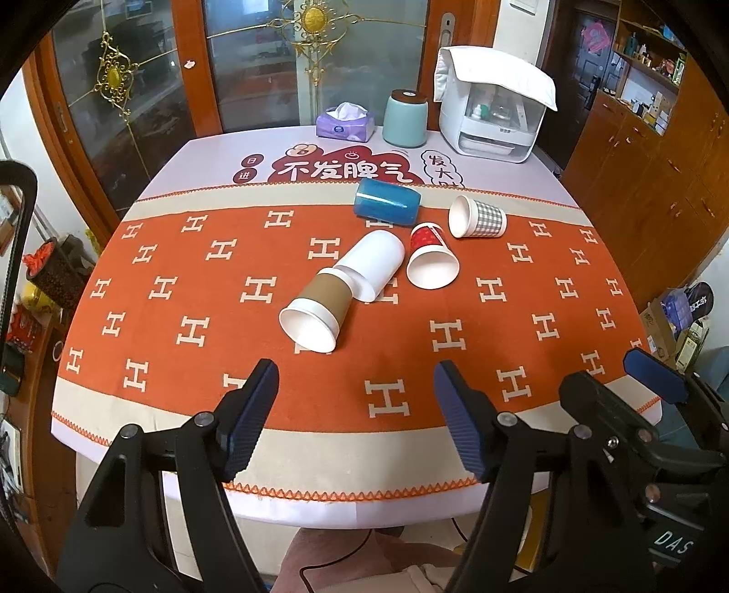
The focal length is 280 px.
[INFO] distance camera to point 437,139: 713 mm
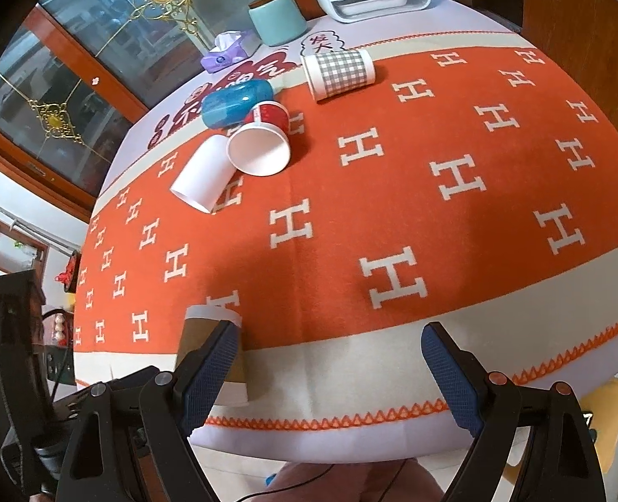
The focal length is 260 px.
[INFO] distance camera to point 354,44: 374 mm
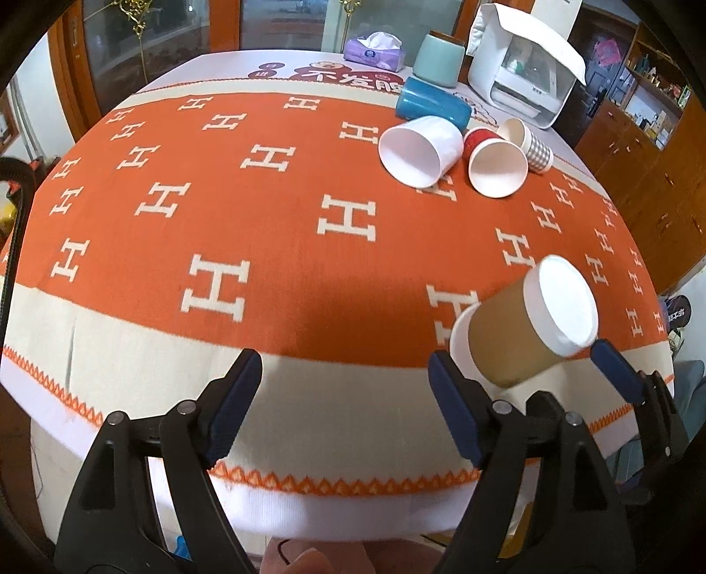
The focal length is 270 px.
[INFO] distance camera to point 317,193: 236 mm
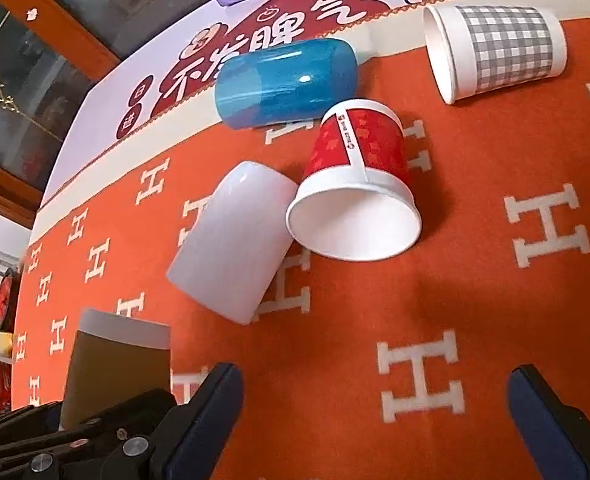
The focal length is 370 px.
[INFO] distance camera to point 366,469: 182 mm
